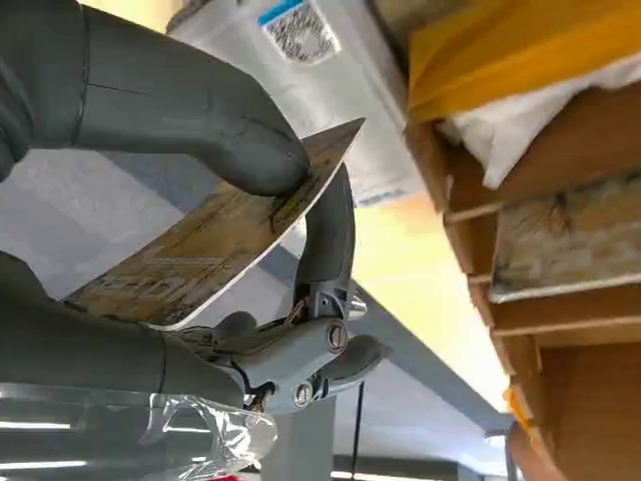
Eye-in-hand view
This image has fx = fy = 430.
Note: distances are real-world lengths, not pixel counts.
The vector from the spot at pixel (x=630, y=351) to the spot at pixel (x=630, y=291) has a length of 7.3 centimetres.
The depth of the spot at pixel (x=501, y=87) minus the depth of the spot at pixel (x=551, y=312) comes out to -3.0 centimetres.
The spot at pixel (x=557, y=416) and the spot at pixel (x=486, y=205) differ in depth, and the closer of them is the spot at pixel (x=486, y=205).
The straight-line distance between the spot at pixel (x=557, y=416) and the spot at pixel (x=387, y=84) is 16.7 centimetres.
